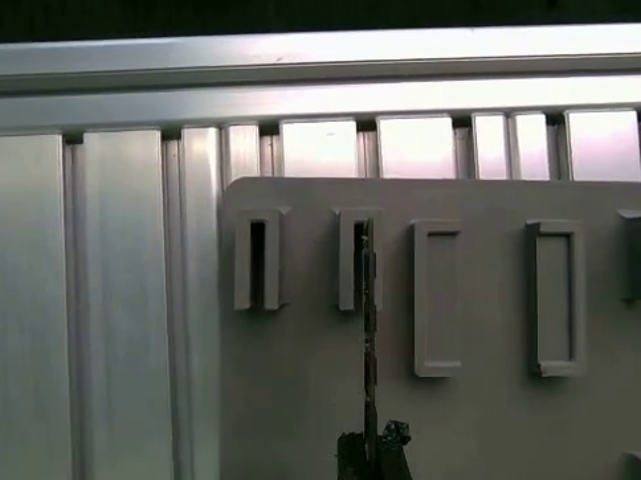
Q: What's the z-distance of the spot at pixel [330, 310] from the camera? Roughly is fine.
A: From where the picture was taken, the spot at pixel [330, 310] is about 21 cm away.
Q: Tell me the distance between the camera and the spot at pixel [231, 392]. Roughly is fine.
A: The depth of the spot at pixel [231, 392] is 20 cm.
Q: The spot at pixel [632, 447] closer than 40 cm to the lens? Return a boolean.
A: true
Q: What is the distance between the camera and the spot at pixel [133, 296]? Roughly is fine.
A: The spot at pixel [133, 296] appears at a camera distance of 21 cm.
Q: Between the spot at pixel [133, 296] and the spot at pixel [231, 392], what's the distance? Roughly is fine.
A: The spot at pixel [133, 296] and the spot at pixel [231, 392] are 5 cm apart.
